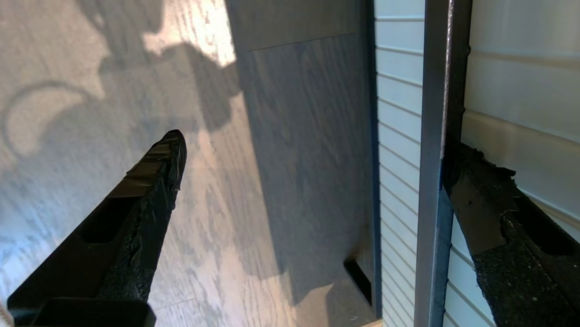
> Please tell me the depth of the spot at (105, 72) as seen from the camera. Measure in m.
Close to 0.319 m.
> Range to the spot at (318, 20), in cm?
That's 35.6 cm.
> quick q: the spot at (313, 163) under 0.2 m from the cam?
no
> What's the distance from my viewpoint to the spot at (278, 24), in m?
Its depth is about 0.346 m.
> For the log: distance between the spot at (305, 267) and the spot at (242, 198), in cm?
~15.7 cm
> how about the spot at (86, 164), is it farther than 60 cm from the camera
no
